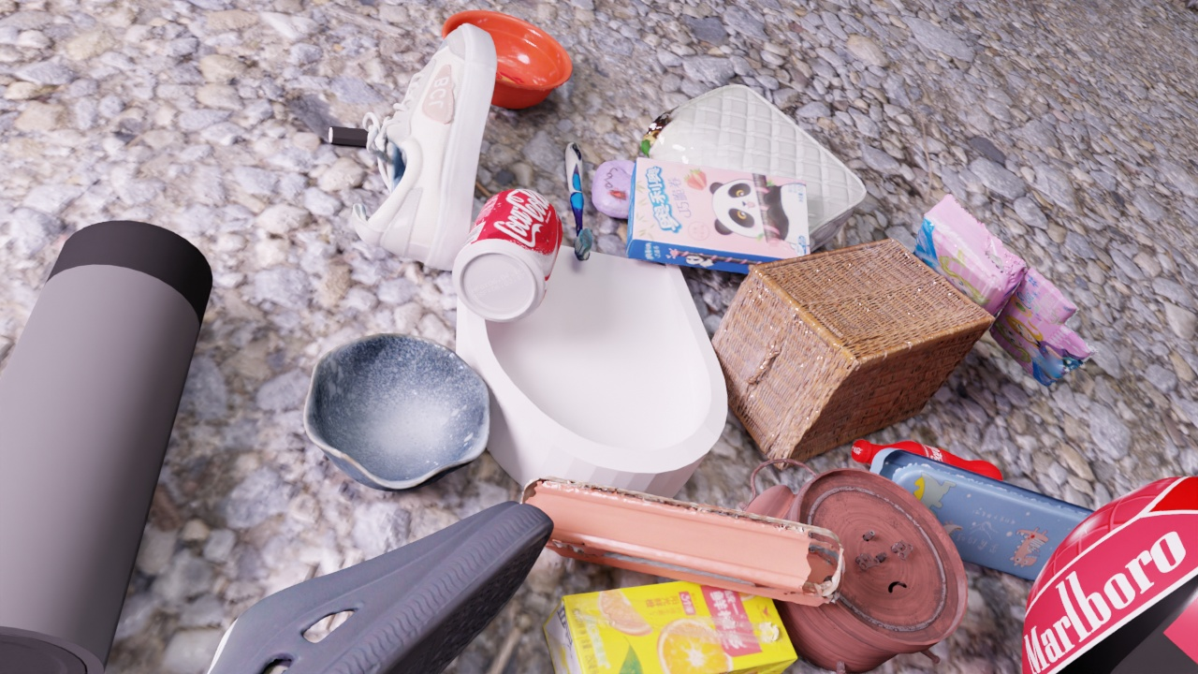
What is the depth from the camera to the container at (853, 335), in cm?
67.3
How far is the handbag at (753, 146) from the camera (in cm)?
83.9
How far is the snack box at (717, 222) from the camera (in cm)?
73.8
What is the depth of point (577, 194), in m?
0.75
